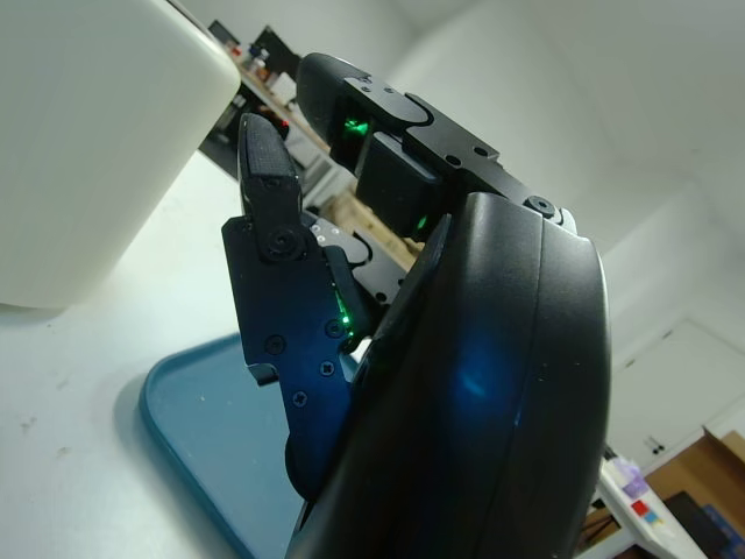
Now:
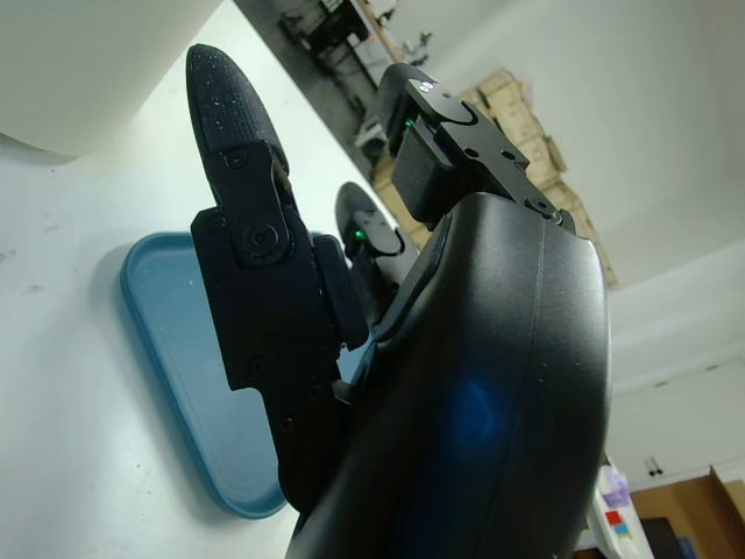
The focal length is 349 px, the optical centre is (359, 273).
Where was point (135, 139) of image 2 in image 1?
[115, 272]
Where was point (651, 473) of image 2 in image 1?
[655, 451]
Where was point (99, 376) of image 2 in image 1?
[147, 523]
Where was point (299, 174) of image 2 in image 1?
hidden
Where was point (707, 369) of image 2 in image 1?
[663, 337]
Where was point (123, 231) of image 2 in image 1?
[131, 365]
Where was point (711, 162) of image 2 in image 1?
[599, 161]
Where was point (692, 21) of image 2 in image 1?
[547, 53]
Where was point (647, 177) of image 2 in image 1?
[552, 186]
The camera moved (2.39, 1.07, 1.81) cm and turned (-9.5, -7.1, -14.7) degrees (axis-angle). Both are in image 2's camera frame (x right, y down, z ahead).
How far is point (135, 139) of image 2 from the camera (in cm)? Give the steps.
Match in image 1: (115, 272)
Lens distortion: small
Corrected for the turn = (115, 272) rotated by (9.5, 7.1, 14.7) degrees = (183, 162)
Shift in x = 183 − 135 = 48 px
Pixels from centre = 183 − 359 = -176 px
Depth = (focal length × move right − pixels from centre × move ahead) ÷ shift = (349 × 2.39 − (-176) × 1.81) ÷ 48 = (834.11 − (-318.56)) ÷ 48 = 1152.67 ÷ 48 = 24.0 cm
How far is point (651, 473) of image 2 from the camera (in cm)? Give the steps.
Match in image 1: (655, 451)
Lens distortion: small
Corrected for the turn = (655, 451) rotated by (9.5, 7.1, 14.7) degrees = (654, 472)
Shift in x = 654 − 651 = 3 px, too small to triangulate
Depth by eye ≈ 277.6 cm
